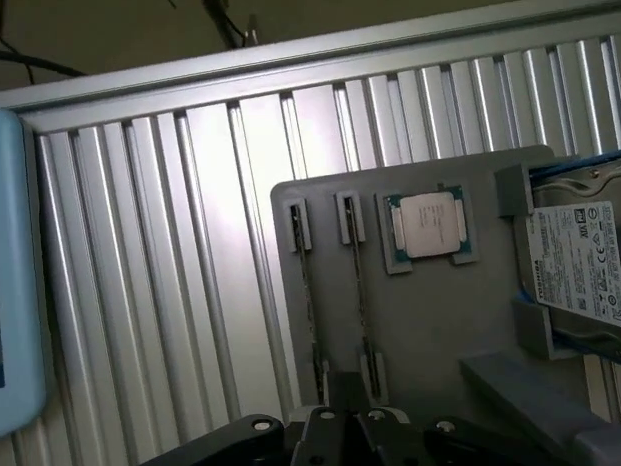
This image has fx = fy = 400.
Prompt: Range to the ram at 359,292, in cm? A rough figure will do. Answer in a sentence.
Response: Measured from the camera, the ram at 359,292 is 27 centimetres away.

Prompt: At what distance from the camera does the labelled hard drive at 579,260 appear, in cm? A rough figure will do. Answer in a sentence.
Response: The labelled hard drive at 579,260 has a depth from the camera of 21 centimetres.

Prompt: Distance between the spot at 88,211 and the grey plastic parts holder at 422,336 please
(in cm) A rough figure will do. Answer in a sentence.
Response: The spot at 88,211 and the grey plastic parts holder at 422,336 are 26 centimetres apart.

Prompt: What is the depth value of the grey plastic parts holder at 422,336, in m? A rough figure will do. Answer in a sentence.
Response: Relative to the camera, the grey plastic parts holder at 422,336 sits at a depth of 0.28 metres.

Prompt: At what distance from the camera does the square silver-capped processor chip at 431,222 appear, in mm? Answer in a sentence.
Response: Seen from the camera, the square silver-capped processor chip at 431,222 lies at a depth of 268 millimetres.

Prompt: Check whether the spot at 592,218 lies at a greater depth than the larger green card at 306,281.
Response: no

